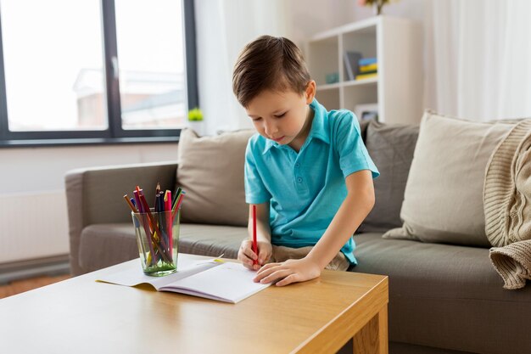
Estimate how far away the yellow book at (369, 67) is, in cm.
339.8
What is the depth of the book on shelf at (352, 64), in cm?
354.3
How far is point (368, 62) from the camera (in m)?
3.448
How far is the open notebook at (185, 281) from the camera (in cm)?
103.4
